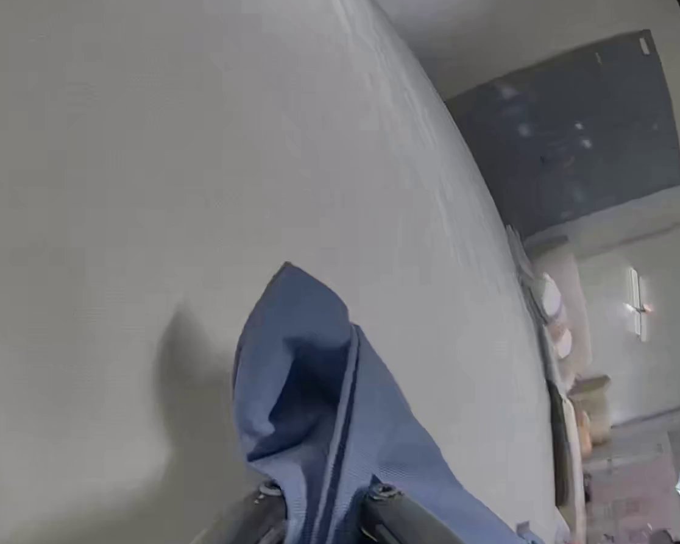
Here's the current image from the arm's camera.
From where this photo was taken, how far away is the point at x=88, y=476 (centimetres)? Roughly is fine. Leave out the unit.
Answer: 8
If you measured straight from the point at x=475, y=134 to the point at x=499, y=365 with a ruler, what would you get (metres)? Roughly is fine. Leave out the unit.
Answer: 2.57
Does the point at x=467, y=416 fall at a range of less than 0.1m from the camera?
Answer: No.
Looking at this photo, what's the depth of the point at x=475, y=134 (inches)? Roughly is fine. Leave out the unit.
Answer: 103
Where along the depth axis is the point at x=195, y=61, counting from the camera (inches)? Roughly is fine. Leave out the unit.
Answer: 8
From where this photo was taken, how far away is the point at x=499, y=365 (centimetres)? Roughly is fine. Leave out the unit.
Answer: 57
